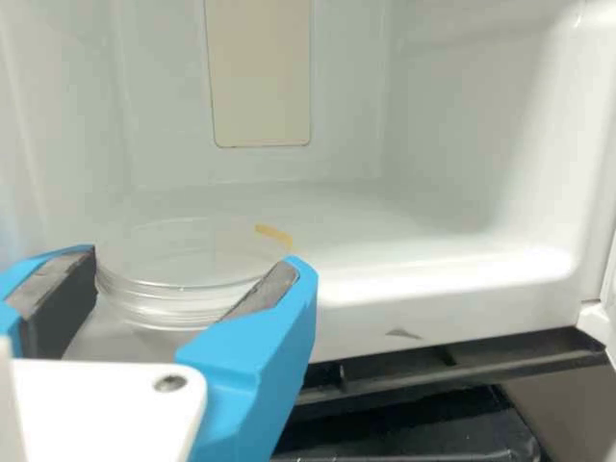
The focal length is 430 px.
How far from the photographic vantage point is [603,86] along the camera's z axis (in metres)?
0.211

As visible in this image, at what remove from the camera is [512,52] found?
0.889ft

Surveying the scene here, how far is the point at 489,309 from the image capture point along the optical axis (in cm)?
22.6

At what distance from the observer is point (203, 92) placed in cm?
40.0

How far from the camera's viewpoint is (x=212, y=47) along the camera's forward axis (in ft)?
1.277

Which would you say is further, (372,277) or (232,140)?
(232,140)

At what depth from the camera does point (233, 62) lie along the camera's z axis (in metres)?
0.398

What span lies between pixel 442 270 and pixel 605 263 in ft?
0.277

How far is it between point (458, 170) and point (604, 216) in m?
0.119

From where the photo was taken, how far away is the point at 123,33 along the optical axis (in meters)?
0.371

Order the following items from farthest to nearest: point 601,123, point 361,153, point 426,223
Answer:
point 361,153, point 426,223, point 601,123

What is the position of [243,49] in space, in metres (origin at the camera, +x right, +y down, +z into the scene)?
(-0.058, -0.164, 0.395)

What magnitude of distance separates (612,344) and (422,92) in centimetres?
24.2

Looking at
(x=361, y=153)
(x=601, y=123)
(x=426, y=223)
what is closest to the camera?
(x=601, y=123)

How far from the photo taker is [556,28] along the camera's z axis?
0.776 ft

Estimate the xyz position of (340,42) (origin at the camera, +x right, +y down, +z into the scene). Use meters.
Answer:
(0.030, -0.175, 0.407)

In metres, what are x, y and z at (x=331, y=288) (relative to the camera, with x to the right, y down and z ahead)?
(0.012, 0.029, 0.215)

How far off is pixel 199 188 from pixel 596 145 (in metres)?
0.315

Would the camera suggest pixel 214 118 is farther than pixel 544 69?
Yes

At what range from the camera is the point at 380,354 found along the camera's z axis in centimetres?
22.9

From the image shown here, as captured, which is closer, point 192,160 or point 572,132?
point 572,132

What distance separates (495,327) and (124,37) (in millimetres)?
363
